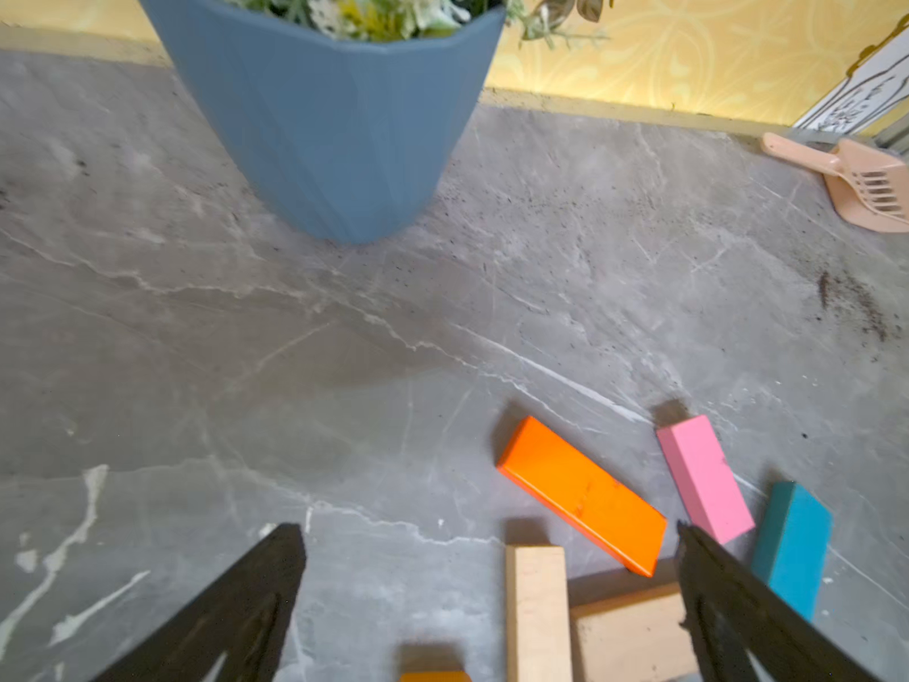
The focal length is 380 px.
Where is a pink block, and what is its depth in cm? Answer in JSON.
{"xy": [703, 477], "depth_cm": 21.6}
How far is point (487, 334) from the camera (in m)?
0.22
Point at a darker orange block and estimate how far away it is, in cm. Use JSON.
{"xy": [563, 479], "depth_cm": 19.3}
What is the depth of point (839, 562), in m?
0.23
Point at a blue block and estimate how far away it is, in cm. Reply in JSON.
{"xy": [794, 531], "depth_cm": 21.9}
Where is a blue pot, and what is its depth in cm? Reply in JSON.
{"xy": [336, 119], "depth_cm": 12.9}
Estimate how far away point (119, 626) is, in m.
0.14
